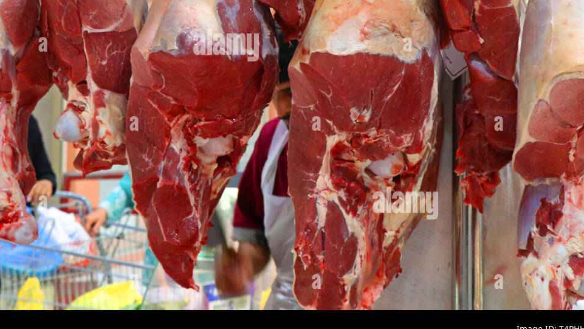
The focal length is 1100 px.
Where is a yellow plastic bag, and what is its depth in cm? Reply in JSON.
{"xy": [109, 298], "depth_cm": 343.2}
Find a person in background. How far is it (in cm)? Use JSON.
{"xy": [265, 207], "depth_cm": 302.4}
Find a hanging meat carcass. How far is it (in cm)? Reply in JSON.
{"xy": [367, 93], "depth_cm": 199.0}
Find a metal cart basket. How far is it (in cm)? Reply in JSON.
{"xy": [65, 269], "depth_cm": 400.4}
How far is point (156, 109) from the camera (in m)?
2.053
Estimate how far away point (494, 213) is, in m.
2.401
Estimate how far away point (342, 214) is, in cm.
202.9
